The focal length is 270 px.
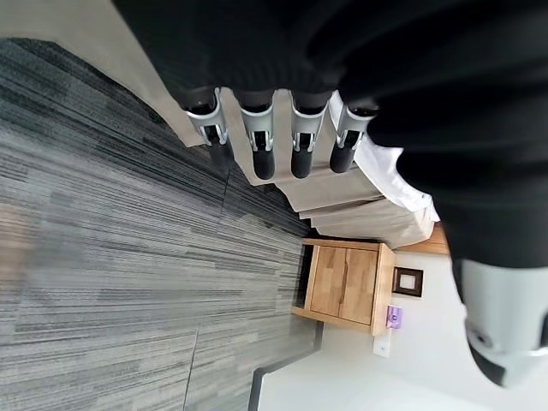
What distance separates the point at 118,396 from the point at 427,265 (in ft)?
4.21

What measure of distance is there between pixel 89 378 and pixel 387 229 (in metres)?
0.96

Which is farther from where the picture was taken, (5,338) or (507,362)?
(5,338)

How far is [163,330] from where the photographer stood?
0.75m

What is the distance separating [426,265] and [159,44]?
4.739 ft

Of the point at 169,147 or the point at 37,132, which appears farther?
the point at 169,147

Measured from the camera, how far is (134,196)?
2.169ft

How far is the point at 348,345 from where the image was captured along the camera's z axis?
1.44 m

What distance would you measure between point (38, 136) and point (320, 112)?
2.050 feet

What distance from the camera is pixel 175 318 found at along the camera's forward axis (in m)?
0.78

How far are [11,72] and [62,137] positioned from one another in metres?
0.13

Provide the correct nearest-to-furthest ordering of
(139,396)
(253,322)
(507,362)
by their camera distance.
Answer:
(507,362) < (139,396) < (253,322)

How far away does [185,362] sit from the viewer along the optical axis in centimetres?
81.6

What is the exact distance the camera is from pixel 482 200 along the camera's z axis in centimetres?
6.9

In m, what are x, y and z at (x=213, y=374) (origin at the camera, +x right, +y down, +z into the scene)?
(-0.224, 0.520, 0.910)

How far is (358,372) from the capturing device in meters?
1.29

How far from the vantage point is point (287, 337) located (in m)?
1.26

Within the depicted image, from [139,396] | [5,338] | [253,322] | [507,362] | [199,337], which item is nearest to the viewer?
[507,362]

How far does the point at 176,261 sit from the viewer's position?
76.8cm

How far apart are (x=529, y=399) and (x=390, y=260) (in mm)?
729

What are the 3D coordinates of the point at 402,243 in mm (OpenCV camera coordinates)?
(555, 103, 1213)

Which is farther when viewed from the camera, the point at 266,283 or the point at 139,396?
the point at 266,283

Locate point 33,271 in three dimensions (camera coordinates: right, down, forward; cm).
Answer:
(-47.2, 9.8, 51.4)
